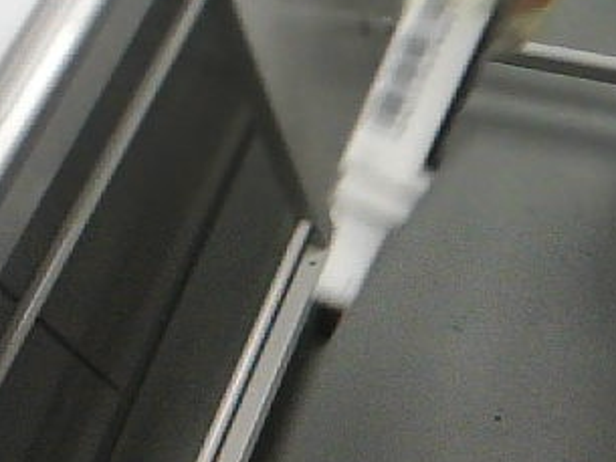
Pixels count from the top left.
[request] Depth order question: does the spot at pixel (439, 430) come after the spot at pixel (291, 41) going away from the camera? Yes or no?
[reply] Yes.
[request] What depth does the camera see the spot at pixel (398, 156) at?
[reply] ~153 mm.
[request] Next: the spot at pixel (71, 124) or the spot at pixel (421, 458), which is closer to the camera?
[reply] The spot at pixel (71, 124).
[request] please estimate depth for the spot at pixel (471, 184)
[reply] ~1202 mm.
